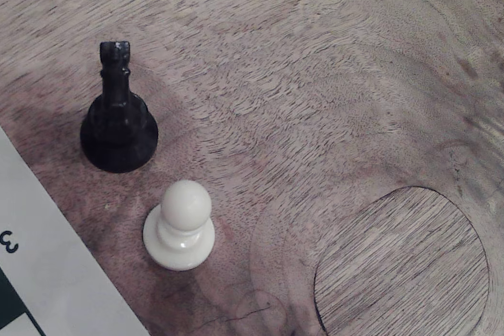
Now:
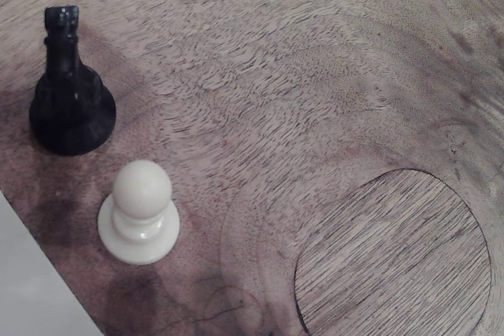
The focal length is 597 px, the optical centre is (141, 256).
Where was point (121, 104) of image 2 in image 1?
[162, 127]
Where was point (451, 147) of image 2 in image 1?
[454, 166]
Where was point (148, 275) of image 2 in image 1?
[187, 279]
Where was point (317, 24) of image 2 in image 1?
[335, 53]
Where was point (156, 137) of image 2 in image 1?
[193, 157]
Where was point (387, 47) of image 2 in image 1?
[399, 74]
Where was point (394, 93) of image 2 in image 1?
[404, 117]
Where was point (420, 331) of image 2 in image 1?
[424, 331]
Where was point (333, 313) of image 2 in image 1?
[348, 314]
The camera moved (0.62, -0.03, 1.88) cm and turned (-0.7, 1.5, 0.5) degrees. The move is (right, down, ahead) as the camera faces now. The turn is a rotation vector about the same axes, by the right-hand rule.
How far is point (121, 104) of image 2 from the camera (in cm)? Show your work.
Same point in image 1: (162, 127)
Lens distortion: small
Corrected for the turn = (162, 127) rotated by (0.7, -1.5, -0.5) degrees = (145, 119)
Parallax in x = 145 - 121 = 24 px
Pixels from centre = 145 - 141 = 4 px
Depth = (focal length * move right - pixels from centre * move ahead) / parallax = (597 * 0.62 - 4 * 1.88) / 24 = (370.14 - 7.52) / 24 = 362.62 / 24 = 15.1 cm
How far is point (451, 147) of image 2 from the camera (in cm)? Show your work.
Same point in image 1: (454, 166)
Lens distortion: too large to triangulate
Estimated depth ~ 14.8 cm
